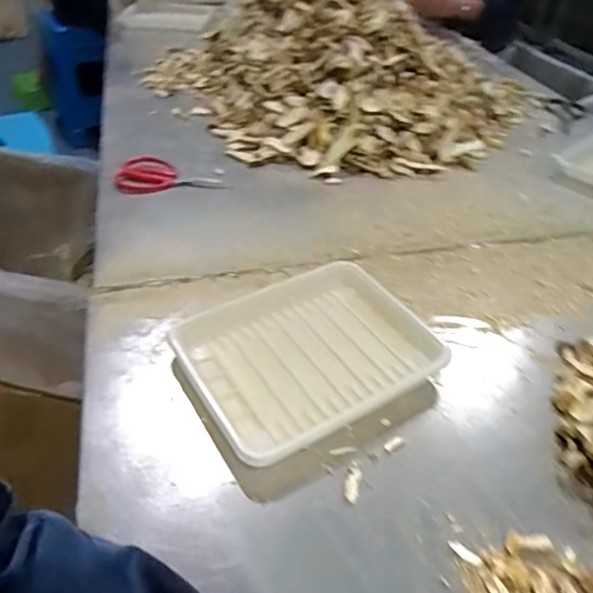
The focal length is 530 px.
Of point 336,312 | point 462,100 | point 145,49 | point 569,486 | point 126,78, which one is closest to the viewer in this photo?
point 569,486

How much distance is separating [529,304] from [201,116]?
0.706 m

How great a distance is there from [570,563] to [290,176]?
0.671m

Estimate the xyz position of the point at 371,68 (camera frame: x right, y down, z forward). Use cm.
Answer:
(13.7, -41.7, 96.6)

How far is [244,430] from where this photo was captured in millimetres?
508

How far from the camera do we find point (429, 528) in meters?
0.459

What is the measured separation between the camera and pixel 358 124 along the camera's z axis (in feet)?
3.013

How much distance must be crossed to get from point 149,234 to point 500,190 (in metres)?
0.586

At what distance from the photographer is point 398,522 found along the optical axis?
0.460 metres

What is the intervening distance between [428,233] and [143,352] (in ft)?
1.474

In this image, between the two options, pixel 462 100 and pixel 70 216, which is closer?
pixel 462 100

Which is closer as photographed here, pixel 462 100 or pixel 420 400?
pixel 420 400

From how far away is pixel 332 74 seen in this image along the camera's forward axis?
0.956m

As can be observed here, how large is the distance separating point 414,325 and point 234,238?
29.9 cm

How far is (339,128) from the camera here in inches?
36.48

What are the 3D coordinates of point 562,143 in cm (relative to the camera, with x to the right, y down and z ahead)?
(52.9, -30.3, 104.9)

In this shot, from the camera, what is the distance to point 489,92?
105.4 cm

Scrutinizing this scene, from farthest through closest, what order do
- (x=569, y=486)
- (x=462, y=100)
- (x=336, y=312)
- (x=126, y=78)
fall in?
(x=126, y=78)
(x=462, y=100)
(x=336, y=312)
(x=569, y=486)

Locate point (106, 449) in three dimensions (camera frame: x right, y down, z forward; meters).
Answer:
(-0.182, 0.146, 0.503)

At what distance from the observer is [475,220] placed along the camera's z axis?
2.729ft

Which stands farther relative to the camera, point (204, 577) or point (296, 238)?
point (296, 238)

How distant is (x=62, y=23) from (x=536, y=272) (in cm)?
195.5

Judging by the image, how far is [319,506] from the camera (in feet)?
1.543
